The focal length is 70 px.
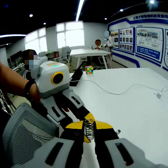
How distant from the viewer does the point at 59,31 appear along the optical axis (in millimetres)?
3306

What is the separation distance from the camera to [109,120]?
250 millimetres

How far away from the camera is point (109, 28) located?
3.327 m

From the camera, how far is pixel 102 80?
0.526 m

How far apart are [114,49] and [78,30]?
91.13 inches

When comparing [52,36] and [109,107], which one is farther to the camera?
[52,36]

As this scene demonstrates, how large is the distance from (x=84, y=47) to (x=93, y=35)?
92.7 centimetres

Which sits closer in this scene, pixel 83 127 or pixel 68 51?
pixel 83 127

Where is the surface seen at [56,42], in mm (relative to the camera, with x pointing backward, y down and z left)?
(-3627, -2397, 1619)

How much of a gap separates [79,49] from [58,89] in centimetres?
348.4

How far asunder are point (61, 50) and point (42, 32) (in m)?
1.830

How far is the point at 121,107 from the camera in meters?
0.295

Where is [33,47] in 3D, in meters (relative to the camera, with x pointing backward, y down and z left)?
(-3.399, -2.268, 3.202)

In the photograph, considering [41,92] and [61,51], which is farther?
[61,51]

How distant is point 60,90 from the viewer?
17.3 centimetres

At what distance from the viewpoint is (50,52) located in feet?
11.844

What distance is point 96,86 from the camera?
463 mm
